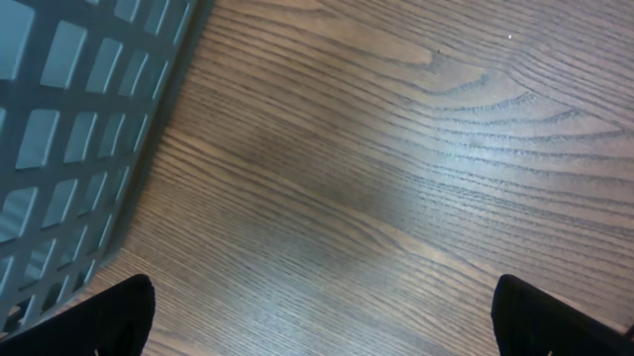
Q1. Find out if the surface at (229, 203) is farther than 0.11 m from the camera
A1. Yes.

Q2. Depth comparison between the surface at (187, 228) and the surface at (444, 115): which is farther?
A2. surface at (187, 228)

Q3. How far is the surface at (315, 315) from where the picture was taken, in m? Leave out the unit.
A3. 0.254

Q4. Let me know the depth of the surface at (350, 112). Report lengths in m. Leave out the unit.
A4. 0.231

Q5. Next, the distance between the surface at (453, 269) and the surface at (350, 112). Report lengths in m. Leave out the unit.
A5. 0.138

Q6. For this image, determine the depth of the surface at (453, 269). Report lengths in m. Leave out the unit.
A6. 0.235

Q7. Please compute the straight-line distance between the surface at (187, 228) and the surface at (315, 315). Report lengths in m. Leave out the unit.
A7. 0.124

